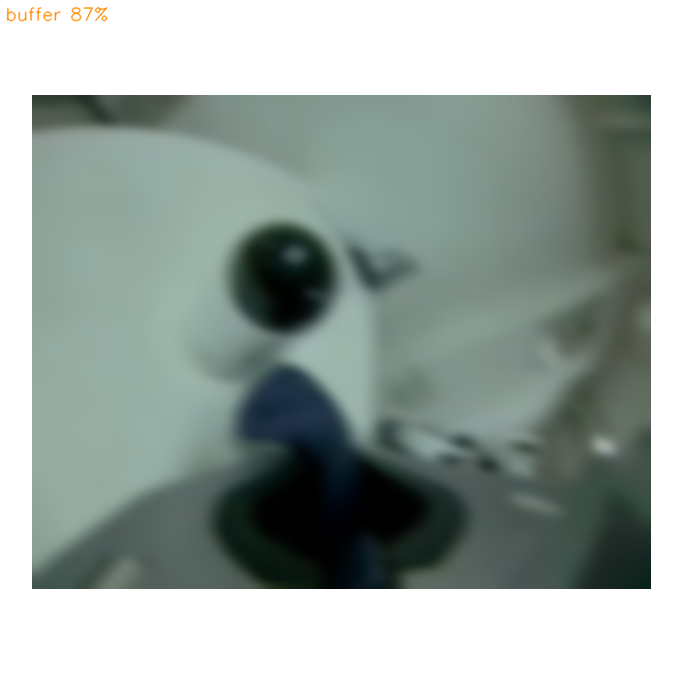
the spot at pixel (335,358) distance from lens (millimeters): 308
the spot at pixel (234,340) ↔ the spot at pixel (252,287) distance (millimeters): 35
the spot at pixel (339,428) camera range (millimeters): 91
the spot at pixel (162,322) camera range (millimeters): 100
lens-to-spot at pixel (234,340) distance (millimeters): 97
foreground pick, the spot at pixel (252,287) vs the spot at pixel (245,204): spot at pixel (252,287)
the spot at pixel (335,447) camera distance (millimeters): 84
